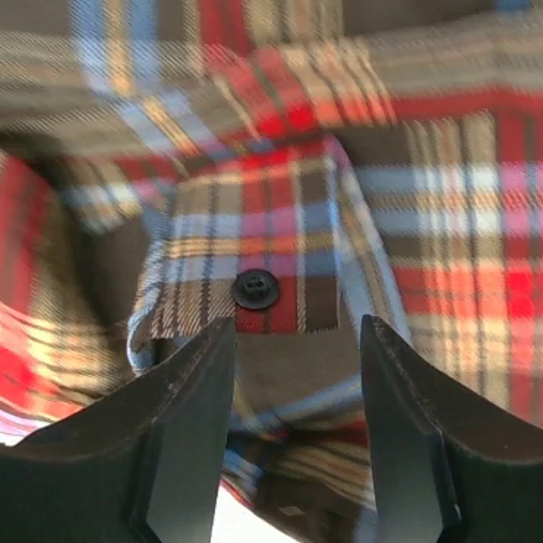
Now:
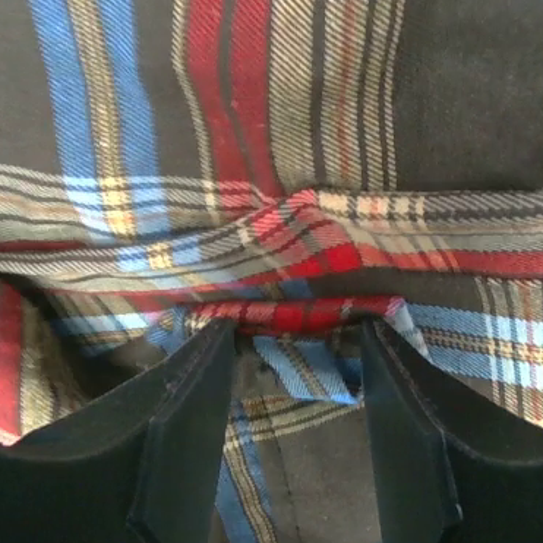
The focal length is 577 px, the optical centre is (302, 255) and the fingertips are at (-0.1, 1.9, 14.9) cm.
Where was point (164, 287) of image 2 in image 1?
[155, 146]
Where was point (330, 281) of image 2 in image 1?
[291, 132]
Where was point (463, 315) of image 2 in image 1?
[396, 164]
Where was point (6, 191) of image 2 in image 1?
[26, 61]
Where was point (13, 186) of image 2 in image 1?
[32, 56]
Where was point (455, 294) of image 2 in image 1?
[390, 136]
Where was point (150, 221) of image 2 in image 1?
[146, 83]
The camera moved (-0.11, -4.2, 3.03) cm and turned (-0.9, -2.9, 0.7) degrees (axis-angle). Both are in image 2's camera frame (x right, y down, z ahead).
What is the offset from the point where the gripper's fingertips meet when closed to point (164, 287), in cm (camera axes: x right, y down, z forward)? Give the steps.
Match in image 1: (155, 146)
Lens distortion: small
With the camera's turn undone = (155, 146) rotated by (0.9, 2.9, -0.7) degrees = (184, 140)
Shift in y = 140 − 287 = -147 px
Pixels from centre = 140 − 255 = -115 px
Depth = (focal length × move down − pixels from centre × move ahead) ÷ shift = (577 × (-4.2) − (-115) × 3.03) ÷ (-147) = (-2423.4 − (-348.45)) ÷ (-147) = -2074.95 ÷ (-147) = 14.1 cm
Right of the camera = (x − centre x) × depth ÷ focal length = (164 − 302) × 14.1 ÷ 577 = -3.4 cm
Down from the camera = (y − centre y) × depth ÷ focal length = (287 − 255) × 14.1 ÷ 577 = 0.8 cm
From the fingertips = (right, down, depth) − fingertips = (-3.4, 0.8, 14.1) − (-0.1, 1.9, 14.9) = (-3.3, -1.1, -0.8) cm
Between the fingers? maybe
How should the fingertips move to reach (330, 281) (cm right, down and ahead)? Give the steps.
Match in image 1: (291, 132)
Lens distortion: small
With the camera's turn undone = (291, 132) rotated by (0.9, 2.9, -0.7) degrees = (319, 122)
Shift in y = 122 − 281 = -159 px
Pixels from centre = 122 − 255 = -133 px
Depth = (focal length × move down − pixels from centre × move ahead) ÷ shift = (577 × (-4.2) − (-133) × 3.03) ÷ (-159) = (-2423.4 − (-402.99)) ÷ (-159) = -2020.41 ÷ (-159) = 12.7 cm
Right of the camera = (x − centre x) × depth ÷ focal length = (330 − 302) × 12.7 ÷ 577 = 0.6 cm
Down from the camera = (y − centre y) × depth ÷ focal length = (281 − 255) × 12.7 ÷ 577 = 0.6 cm
From the fingertips = (right, down, depth) − fingertips = (0.6, 0.6, 12.7) − (-0.1, 1.9, 14.9) = (0.7, -1.3, -2.2) cm
Between the fingers? no
